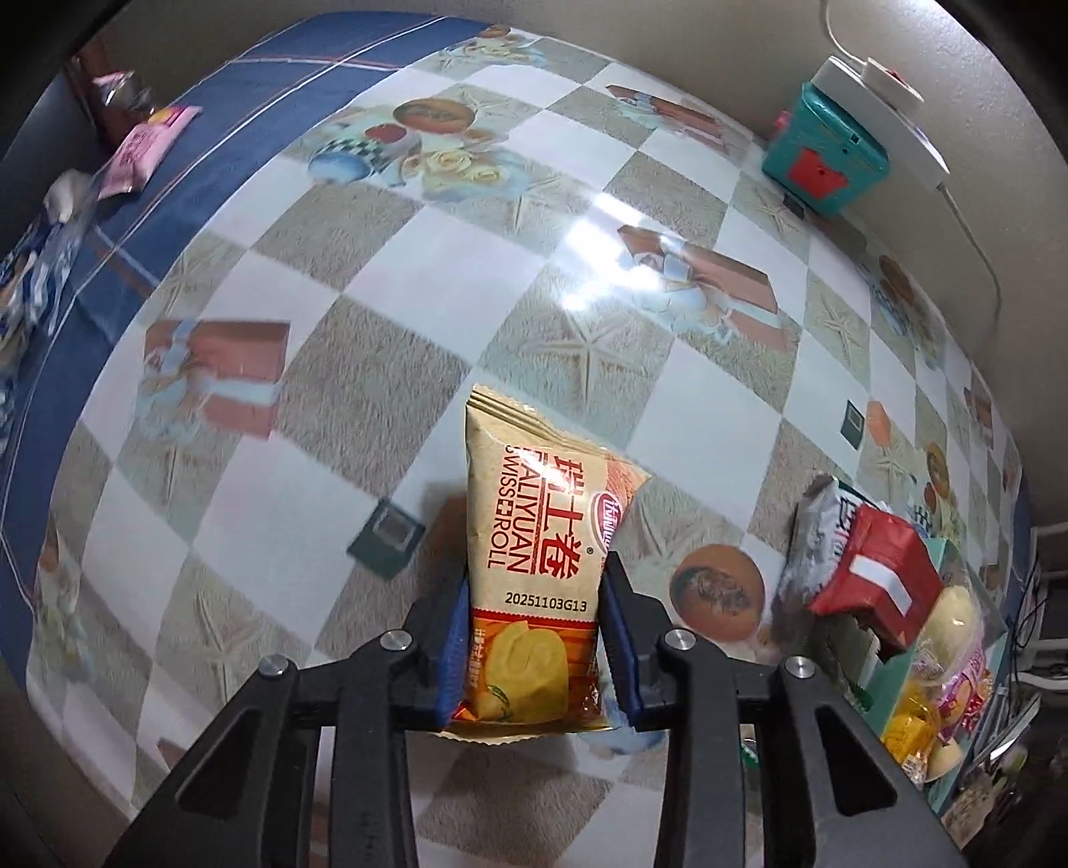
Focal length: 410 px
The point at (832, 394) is 0 centimeters above the table.
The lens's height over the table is 14 centimeters.
